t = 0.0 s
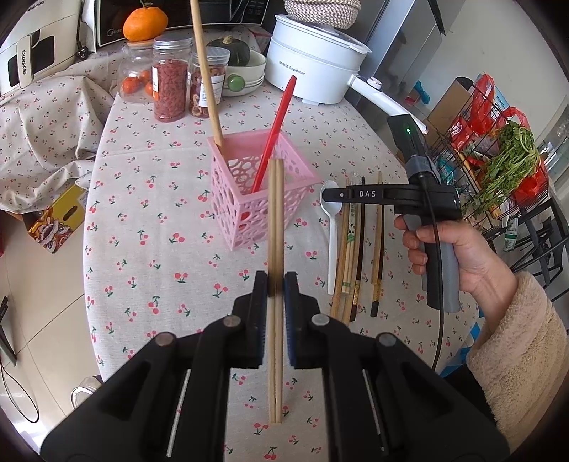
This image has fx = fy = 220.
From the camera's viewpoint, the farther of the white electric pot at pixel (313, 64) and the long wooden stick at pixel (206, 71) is the white electric pot.
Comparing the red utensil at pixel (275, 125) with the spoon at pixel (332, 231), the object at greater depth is the spoon.
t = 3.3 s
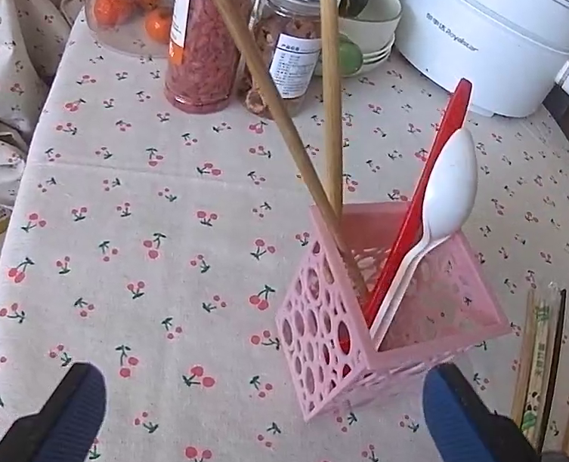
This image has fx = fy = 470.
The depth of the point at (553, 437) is 0.27 metres.
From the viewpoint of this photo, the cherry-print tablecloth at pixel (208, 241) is 0.29 metres away.
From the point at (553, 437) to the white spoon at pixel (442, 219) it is 0.21 metres.
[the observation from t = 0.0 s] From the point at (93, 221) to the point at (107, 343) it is 0.14 metres.
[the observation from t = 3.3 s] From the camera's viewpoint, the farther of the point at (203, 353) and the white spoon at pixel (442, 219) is the point at (203, 353).
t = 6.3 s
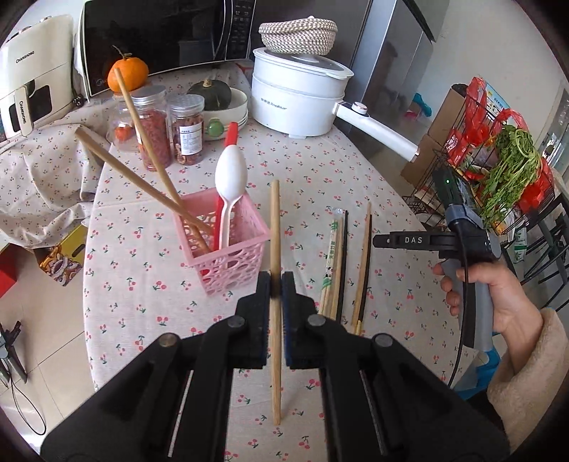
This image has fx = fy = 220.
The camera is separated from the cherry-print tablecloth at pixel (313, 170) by 0.42 metres.
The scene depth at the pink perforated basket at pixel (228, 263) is 0.20 metres.
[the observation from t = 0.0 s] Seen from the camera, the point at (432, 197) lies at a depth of 0.16 metres.
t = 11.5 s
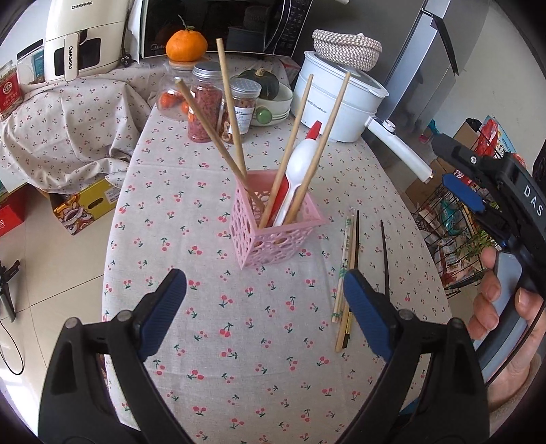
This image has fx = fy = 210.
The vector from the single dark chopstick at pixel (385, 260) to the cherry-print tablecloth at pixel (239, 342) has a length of 0.27 metres.
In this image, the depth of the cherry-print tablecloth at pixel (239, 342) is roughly 0.20 metres.
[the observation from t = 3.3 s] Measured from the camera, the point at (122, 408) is 0.22 metres away.
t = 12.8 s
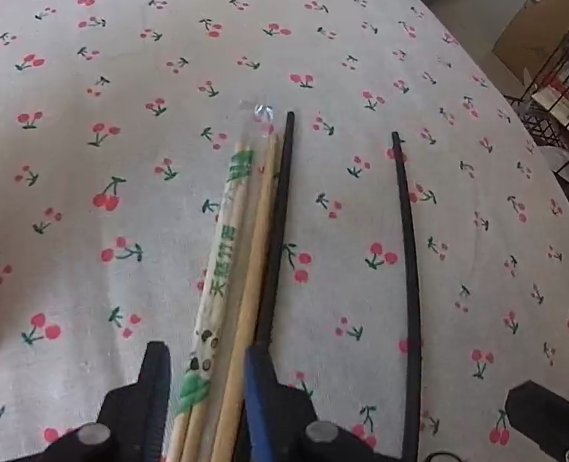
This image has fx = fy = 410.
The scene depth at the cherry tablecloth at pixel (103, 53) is 0.20 metres.
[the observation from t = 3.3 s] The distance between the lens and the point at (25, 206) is 0.27 metres.
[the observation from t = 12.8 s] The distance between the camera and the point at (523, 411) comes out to 0.12 metres.
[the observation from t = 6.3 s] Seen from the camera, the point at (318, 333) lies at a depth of 0.07 metres.
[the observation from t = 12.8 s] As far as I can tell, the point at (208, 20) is 0.23 metres from the camera.
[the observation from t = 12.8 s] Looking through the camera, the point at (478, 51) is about 0.86 metres away.
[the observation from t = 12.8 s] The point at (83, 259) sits 0.15 metres from the camera.
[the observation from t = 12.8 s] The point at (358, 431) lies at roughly 0.15 metres from the camera.
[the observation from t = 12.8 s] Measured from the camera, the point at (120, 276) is 0.15 metres away.
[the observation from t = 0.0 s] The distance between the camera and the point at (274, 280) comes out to 0.12 metres.
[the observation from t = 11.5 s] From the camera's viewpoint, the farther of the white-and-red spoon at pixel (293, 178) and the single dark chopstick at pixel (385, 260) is the single dark chopstick.
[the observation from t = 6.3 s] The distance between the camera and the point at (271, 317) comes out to 0.12 metres.
